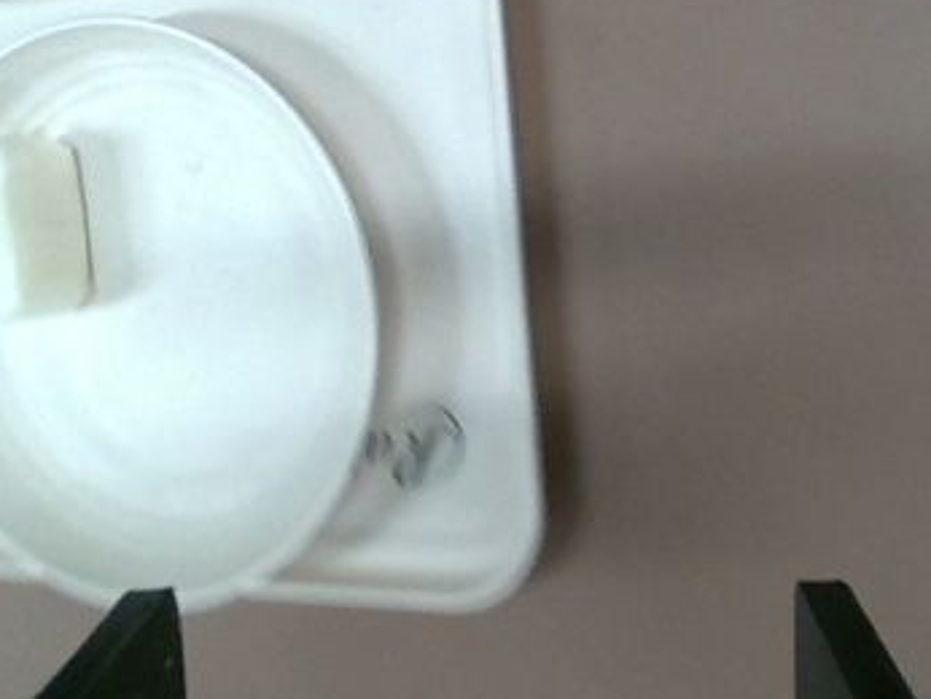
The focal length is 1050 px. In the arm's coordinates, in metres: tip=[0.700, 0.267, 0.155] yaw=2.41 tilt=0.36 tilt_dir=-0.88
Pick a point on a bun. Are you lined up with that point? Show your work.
Bun: at (17, 221)
Going straight down, the gripper lands at: (700, 392)
Error right in the image ≈ -0.240 m
Error up in the image ≈ 0.050 m
Image right, in the arm's axes = (cos(yaw), sin(yaw)) = (cos(2.41), sin(2.41)) = (-0.744, 0.668)
Image up, in the arm's axes = (-sin(yaw), cos(yaw)) = (-0.668, -0.744)
Move = error right × image right + error up × image up = -0.240 × (-0.744, 0.668) + 0.050 × (-0.668, -0.744) = (0.145, -0.198) m
Target = tip + move = (0.700, 0.267) + (0.145, -0.198) = (0.845, 0.069) m
Distance to move = √(0.145² + (-0.198)²) = 0.245 m
Lined up (within 0.02 m)? 0.245 ≥ 0.02, so no
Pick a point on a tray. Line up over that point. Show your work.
Tray: at (461, 33)
Going straight down, the gripper lands at: (700, 392)
Error right in the image ≈ -0.072 m
Error up in the image ≈ 0.109 m
Image right, in the arm's axes = (cos(yaw), sin(yaw)) = (cos(2.41), sin(2.41)) = (-0.744, 0.668)
Image up, in the arm's axes = (-sin(yaw), cos(yaw)) = (-0.668, -0.744)
Move = error right × image right + error up × image up = -0.072 × (-0.744, 0.668) + 0.109 × (-0.668, -0.744) = (-0.019, -0.129) m
Target = tip + move = (0.700, 0.267) + (-0.019, -0.129) = (0.681, 0.138) m
Distance to move = √((-0.019)² + (-0.129)²) = 0.130 m
Lined up to begin with (within 0.02 m)? 0.130 ≥ 0.02, so no
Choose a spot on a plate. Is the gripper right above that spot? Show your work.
Plate: at (205, 385)
Going straight down, the gripper lands at: (700, 392)
Error right in the image ≈ -0.172 m
Error up in the image ≈ -0.007 m
Image right, in the arm's axes = (cos(yaw), sin(yaw)) = (cos(2.41), sin(2.41)) = (-0.744, 0.668)
Image up, in the arm's axes = (-sin(yaw), cos(yaw)) = (-0.668, -0.744)
Move = error right × image right + error up × image up = -0.172 × (-0.744, 0.668) + (-0.007) × (-0.668, -0.744) = (0.133, -0.110) m
Target = tip + move = (0.700, 0.267) + (0.133, -0.110) = (0.833, 0.157) m
Distance to move = √(0.133² + (-0.110)²) = 0.173 m
Lined up (within 0.02 m)? 0.173 ≥ 0.02, so no
